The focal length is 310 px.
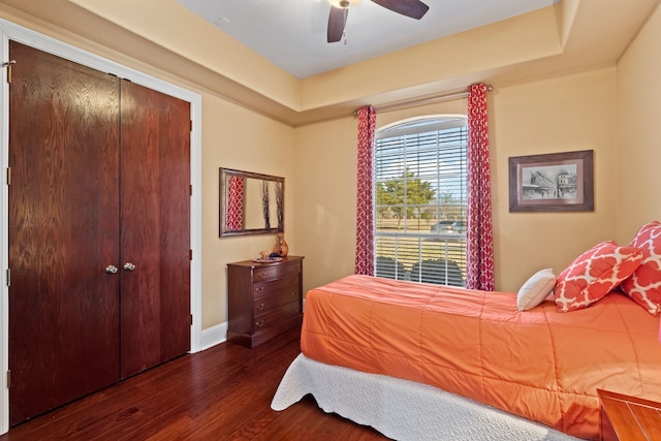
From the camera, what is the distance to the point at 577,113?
2926 millimetres

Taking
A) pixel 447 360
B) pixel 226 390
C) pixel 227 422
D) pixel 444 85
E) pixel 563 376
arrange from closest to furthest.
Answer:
1. pixel 563 376
2. pixel 447 360
3. pixel 227 422
4. pixel 226 390
5. pixel 444 85

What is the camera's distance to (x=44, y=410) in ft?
7.20

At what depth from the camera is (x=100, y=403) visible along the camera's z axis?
233 centimetres

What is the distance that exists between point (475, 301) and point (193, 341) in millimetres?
2722

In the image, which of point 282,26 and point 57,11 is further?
point 282,26

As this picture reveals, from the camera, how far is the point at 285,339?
354 centimetres

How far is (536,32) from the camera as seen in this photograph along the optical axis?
270 centimetres

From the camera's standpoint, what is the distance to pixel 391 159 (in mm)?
3982

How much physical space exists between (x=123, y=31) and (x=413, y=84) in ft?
8.51

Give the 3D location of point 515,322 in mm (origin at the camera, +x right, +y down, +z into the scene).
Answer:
(1029, 568, 1734)

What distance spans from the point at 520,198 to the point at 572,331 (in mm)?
1901

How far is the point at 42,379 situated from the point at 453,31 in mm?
4431

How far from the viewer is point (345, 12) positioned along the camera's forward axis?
91.0 inches

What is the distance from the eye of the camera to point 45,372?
2201 millimetres

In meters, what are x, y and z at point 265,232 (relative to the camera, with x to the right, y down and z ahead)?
(-0.85, 0.16, 4.12)

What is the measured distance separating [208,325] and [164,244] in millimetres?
1038

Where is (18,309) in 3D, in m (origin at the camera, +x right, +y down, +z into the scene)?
(-2.08, 0.59, 2.08)

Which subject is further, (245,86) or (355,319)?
(245,86)

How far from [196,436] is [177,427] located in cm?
19

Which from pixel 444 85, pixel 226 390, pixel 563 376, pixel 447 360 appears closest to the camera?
pixel 563 376

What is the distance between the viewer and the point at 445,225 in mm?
3625

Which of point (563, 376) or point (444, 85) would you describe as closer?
point (563, 376)
